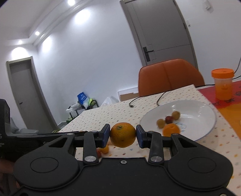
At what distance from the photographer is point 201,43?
105.8 cm

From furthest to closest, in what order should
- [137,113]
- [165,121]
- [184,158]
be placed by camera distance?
[137,113]
[165,121]
[184,158]

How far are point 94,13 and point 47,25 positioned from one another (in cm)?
114.0

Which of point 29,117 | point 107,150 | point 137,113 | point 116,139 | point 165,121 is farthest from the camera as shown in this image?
point 29,117

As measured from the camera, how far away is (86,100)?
2.025 meters

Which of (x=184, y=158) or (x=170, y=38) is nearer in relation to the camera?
(x=184, y=158)

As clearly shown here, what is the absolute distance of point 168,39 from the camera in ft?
4.719

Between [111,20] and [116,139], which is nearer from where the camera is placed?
[116,139]

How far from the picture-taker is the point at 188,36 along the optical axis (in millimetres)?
1317

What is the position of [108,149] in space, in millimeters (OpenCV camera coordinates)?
(-41, 129, 275)

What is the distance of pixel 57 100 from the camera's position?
8.023ft

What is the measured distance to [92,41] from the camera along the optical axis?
5.732 ft

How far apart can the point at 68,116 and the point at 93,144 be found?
2.791 m

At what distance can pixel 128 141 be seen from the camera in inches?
4.71

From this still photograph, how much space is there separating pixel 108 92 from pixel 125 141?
191.3 cm

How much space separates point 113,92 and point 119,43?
855 millimetres

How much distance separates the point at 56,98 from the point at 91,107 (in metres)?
1.149

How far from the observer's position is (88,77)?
200.9 cm

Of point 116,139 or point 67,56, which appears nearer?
point 116,139

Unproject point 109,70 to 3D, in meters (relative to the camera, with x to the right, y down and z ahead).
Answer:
(-0.253, -0.498, 1.867)

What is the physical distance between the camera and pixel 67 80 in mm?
2159

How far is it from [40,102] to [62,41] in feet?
5.171

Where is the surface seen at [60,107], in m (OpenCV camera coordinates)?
(-1.602, 0.196, 2.497)
